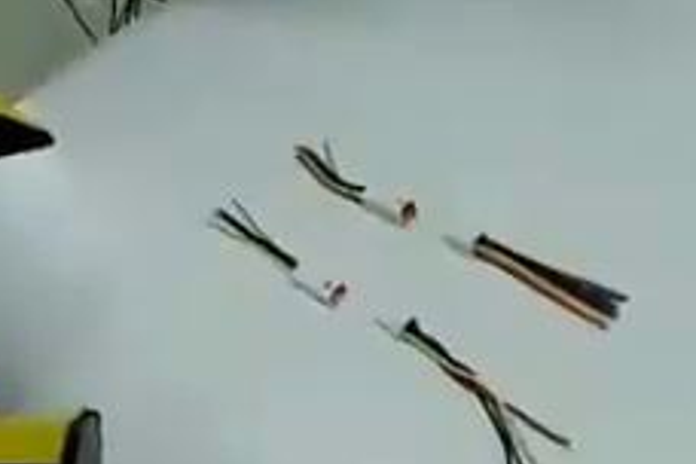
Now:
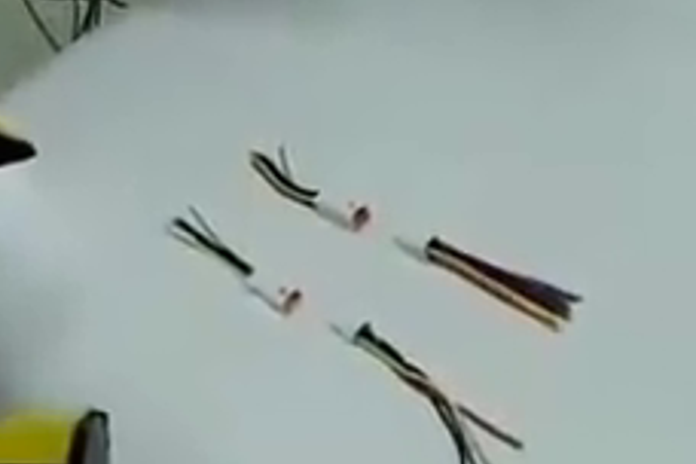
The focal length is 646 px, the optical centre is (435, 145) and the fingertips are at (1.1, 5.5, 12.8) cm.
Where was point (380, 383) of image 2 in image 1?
[426, 378]
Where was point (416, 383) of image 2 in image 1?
[463, 379]
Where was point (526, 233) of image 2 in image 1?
[573, 232]
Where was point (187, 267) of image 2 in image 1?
[229, 258]
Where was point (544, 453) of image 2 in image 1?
[589, 452]
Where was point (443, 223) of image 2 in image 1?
[490, 221]
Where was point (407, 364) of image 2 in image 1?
[454, 361]
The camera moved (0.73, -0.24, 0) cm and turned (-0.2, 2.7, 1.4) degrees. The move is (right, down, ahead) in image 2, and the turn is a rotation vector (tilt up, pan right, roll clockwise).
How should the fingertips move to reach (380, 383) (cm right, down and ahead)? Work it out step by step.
Same point in image 1: (426, 378)
Lens distortion: too large to triangulate
Depth ~ 22.4 cm
Right of the camera ~ -2.0 cm
Down from the camera ~ 8.7 cm
Offset = (right, down, depth) - fingertips = (-2.0, 8.7, 22.4) - (1.1, 5.5, 12.8) = (-3.1, 3.2, 9.6) cm
Between the fingers? no
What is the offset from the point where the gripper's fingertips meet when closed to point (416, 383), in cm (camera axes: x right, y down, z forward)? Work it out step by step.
Same point in image 1: (463, 379)
Lens distortion: too large to triangulate
Depth ~ 22.1 cm
Right of the camera ~ -0.7 cm
Down from the camera ~ 8.5 cm
Offset = (right, down, depth) - fingertips = (-0.7, 8.5, 22.1) - (1.1, 5.5, 12.8) = (-1.8, 3.0, 9.3) cm
Between the fingers? no
